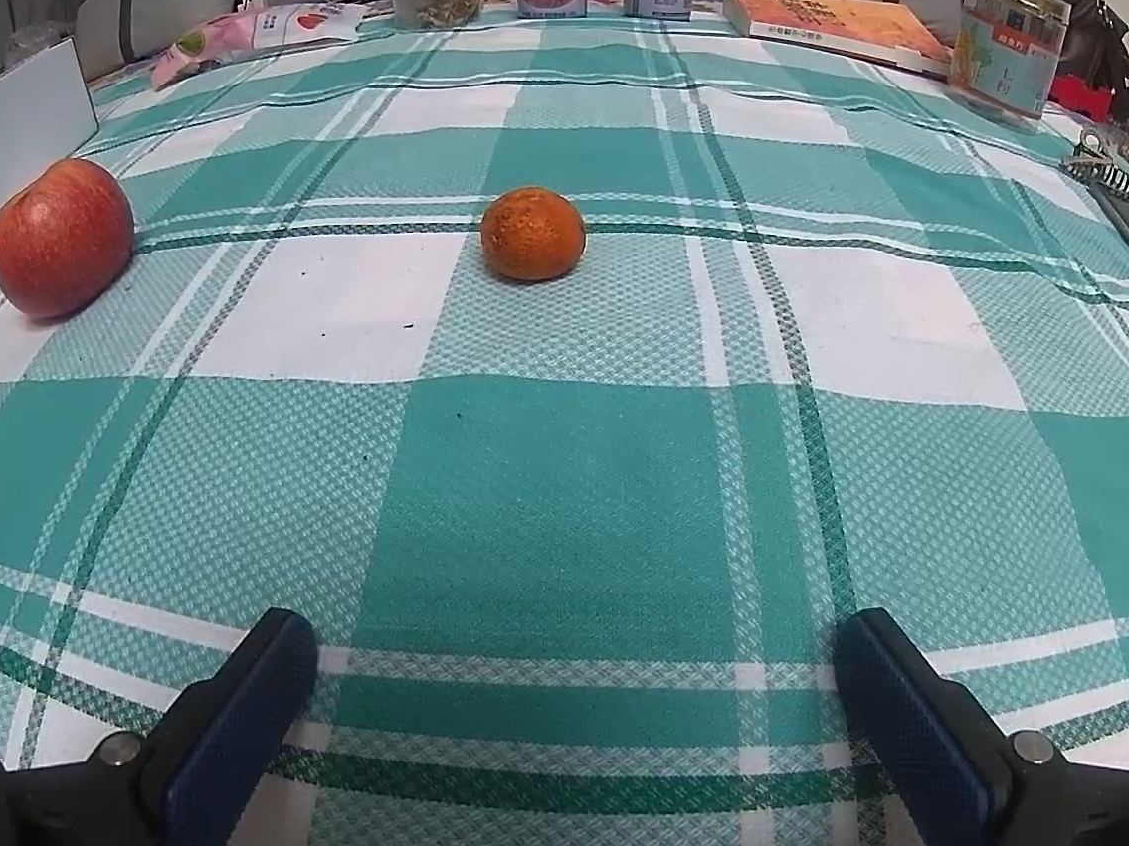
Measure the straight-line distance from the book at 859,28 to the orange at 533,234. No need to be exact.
About 0.49m apart.
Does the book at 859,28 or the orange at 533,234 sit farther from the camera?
The book is the farther one.
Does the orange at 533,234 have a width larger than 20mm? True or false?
true
